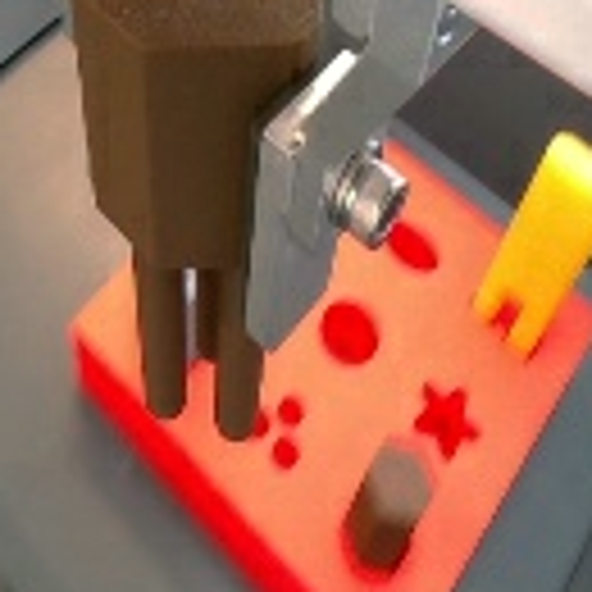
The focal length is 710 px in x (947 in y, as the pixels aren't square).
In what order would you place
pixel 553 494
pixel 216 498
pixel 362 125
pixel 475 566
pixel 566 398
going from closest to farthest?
pixel 362 125 → pixel 216 498 → pixel 475 566 → pixel 553 494 → pixel 566 398

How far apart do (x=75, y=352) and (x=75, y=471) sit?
54mm

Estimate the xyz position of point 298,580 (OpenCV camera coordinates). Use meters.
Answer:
(0.001, 0.109, 0.363)

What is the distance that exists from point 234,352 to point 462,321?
307mm

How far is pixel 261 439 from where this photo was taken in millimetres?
392

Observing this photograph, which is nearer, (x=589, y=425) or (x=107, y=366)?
(x=107, y=366)

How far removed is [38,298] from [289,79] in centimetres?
38.6

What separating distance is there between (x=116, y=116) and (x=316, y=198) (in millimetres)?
39

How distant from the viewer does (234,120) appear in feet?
0.408

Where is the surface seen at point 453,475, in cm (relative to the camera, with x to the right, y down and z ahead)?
(8.4, 7.4, 40.4)

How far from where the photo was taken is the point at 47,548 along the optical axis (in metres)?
0.390

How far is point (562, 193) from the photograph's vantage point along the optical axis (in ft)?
1.272

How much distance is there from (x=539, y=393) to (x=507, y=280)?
0.053 meters

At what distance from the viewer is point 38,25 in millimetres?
575

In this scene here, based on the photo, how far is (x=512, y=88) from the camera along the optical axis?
0.528m

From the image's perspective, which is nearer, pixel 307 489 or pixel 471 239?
pixel 307 489

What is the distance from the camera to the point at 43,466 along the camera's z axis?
41.2 centimetres

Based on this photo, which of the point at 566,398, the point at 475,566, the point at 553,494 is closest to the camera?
the point at 475,566

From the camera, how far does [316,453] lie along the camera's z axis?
0.395 metres

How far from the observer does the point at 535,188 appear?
1.300ft

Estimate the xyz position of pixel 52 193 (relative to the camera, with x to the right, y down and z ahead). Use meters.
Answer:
(-0.179, -0.057, 0.507)

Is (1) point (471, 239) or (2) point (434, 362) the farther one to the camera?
(1) point (471, 239)

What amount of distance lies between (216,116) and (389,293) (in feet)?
1.109
